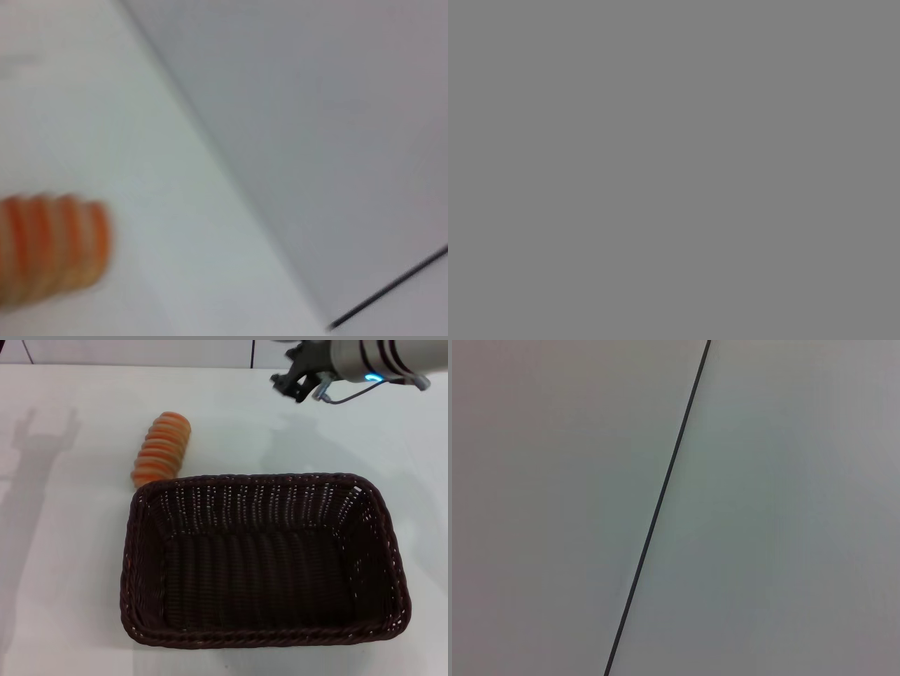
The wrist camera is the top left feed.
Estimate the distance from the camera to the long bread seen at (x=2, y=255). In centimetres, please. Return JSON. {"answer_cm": 29.7}
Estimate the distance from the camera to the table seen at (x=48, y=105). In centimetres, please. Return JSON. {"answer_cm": 43.9}
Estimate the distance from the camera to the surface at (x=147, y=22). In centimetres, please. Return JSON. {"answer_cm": 53.9}
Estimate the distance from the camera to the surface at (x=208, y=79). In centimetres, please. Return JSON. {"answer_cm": 49.2}
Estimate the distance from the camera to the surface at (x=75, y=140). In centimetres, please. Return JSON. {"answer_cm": 43.2}
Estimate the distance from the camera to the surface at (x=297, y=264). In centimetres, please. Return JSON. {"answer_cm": 46.0}
